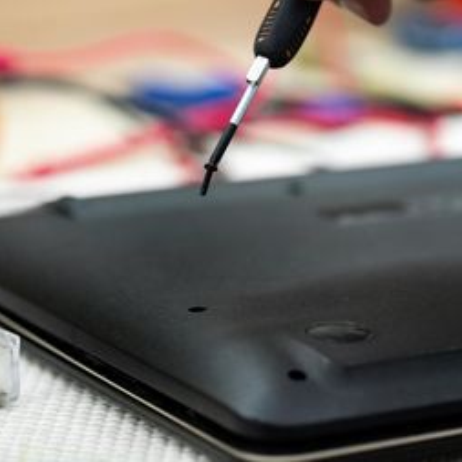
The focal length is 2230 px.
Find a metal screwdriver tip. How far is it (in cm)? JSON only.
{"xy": [236, 119], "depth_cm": 64.9}
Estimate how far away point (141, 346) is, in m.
0.623
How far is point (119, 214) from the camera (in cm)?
74.5
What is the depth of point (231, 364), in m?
0.600
